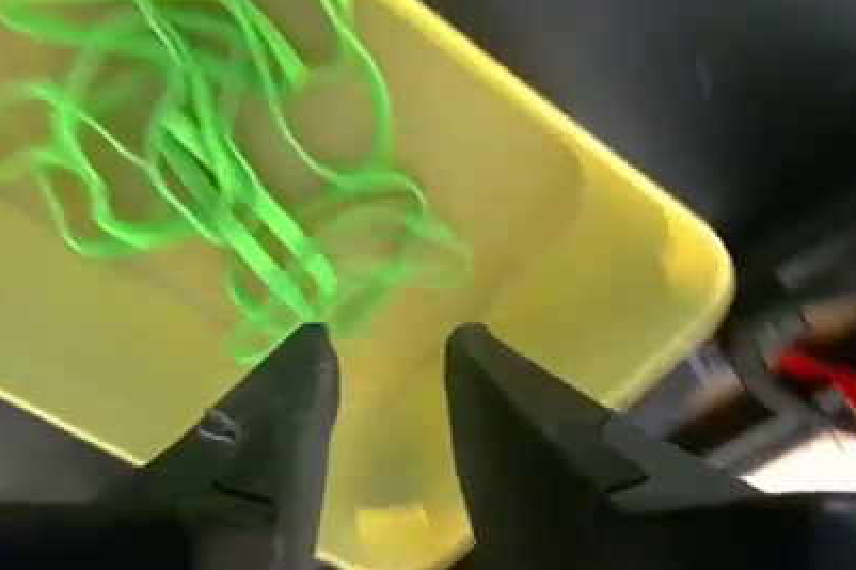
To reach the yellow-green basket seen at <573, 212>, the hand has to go right.
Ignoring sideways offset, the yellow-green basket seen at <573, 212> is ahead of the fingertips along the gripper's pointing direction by 102 mm.
